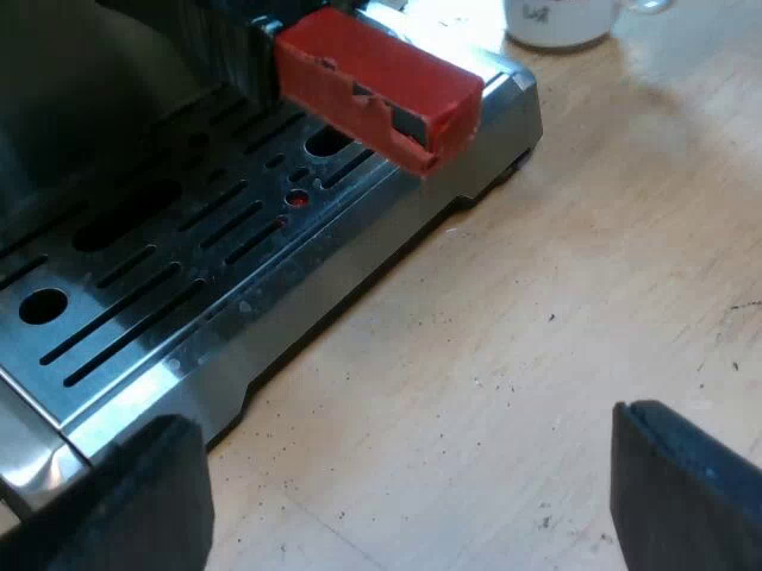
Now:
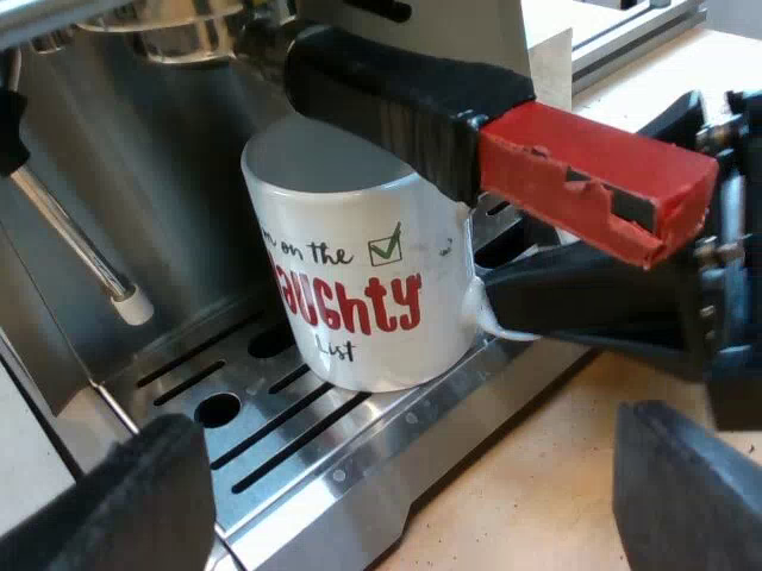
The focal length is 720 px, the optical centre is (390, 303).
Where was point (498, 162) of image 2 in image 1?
[293, 71]
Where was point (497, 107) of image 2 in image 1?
[291, 13]
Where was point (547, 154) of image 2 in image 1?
[335, 66]
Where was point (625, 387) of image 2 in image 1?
[448, 266]
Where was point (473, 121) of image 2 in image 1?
[267, 28]
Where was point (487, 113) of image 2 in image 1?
[281, 20]
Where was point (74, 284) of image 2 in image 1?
out of view
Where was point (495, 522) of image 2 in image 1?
[329, 395]
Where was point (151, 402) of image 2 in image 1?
out of view
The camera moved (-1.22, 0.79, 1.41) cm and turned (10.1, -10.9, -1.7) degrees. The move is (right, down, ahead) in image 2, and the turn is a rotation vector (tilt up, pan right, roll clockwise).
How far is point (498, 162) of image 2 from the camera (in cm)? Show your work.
In image 1: (293, 71)
Lens distortion: small
Without the rotation = (293, 71) rotated by (-10.1, 10.9, 1.7) degrees = (437, 206)
Parallax in x = 437 - 498 = -61 px
Pixels from centre = 437 - 390 = 47 px
Depth = (focal length · move right - pixels from centre · move ahead) / parallax = (720 · (-1.22) - 47 · 1.41) / (-61) = (-878.4 - 66.27) / (-61) = -944.67 / (-61) = 15.5 cm
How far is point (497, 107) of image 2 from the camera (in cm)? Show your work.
In image 1: (291, 13)
Lens distortion: small
Without the rotation = (291, 13) rotated by (-10.1, 10.9, 1.7) degrees = (437, 153)
Parallax in x = 437 - 497 = -60 px
Pixels from centre = 437 - 390 = 47 px
Depth = (focal length · move right - pixels from centre · move ahead) / parallax = (720 · (-1.22) - 47 · 1.41) / (-60) = (-878.4 - 66.27) / (-60) = -944.67 / (-60) = 15.7 cm
